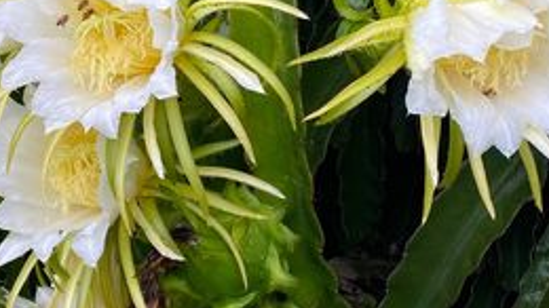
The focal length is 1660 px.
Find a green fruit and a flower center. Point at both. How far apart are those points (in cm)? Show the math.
Green fruit: at (222, 266), depth ≈ 131.2 cm
Flower center: at (110, 47), depth ≈ 123.1 cm
Gap across the image ≈ 19.4 cm
Depth gap = 131.2 − 123.1 = 8.1 cm
Straight-line distance = √(gap across the image² + depth gap²) = √(19.4² + 8.1²) = 21.0 cm
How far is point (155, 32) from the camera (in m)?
1.21
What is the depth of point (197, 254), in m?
1.31
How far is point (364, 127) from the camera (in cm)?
165.3
